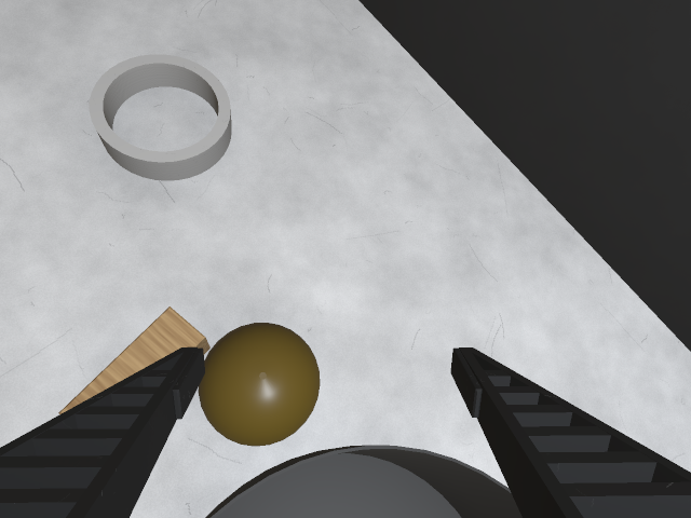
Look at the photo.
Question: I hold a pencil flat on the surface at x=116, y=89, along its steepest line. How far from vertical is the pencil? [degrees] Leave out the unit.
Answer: 0

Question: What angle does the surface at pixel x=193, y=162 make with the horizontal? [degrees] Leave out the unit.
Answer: 89

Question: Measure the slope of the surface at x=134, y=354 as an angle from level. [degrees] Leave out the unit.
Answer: 0

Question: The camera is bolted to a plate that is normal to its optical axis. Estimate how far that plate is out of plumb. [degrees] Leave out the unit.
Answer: 66

